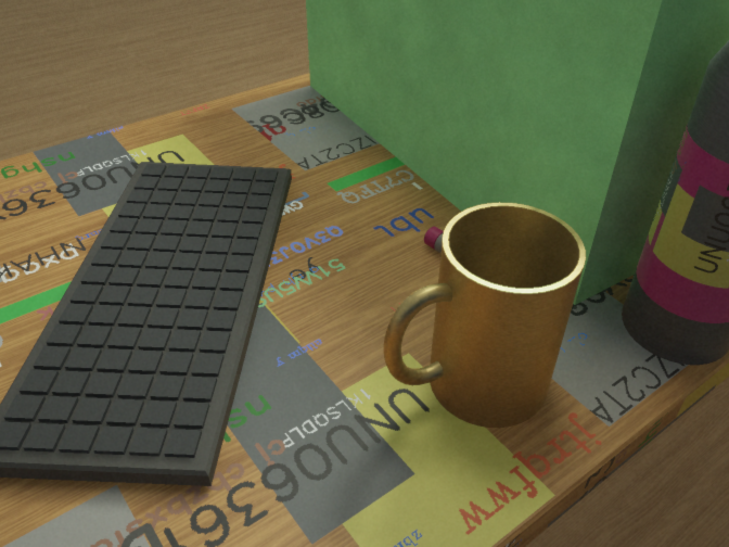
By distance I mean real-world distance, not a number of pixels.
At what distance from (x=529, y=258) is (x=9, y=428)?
1.021ft

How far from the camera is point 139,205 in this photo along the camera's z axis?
548 mm

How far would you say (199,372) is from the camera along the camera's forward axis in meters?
0.420

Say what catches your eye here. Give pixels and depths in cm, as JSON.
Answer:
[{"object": "mug", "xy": [494, 322], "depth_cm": 35.2}, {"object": "keyboard", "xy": [145, 335], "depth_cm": 44.3}]

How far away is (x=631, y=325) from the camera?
46.1 centimetres

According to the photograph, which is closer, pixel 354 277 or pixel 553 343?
pixel 553 343

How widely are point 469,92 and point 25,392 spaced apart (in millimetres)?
357

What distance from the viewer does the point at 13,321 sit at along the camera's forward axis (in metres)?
0.476

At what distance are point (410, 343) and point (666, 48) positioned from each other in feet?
0.780

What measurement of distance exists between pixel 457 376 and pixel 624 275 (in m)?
0.190

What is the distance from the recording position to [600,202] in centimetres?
43.1

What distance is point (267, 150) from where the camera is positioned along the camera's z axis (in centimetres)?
64.3

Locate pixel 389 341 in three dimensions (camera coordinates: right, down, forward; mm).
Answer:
(14, 37, 368)

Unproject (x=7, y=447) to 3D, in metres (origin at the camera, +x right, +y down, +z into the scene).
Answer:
(-0.193, 0.094, 0.382)

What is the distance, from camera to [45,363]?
16.78 inches

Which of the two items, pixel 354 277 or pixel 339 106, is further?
pixel 339 106

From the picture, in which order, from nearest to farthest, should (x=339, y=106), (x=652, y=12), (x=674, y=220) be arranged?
(x=652, y=12) → (x=674, y=220) → (x=339, y=106)

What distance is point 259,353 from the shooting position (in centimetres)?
45.4
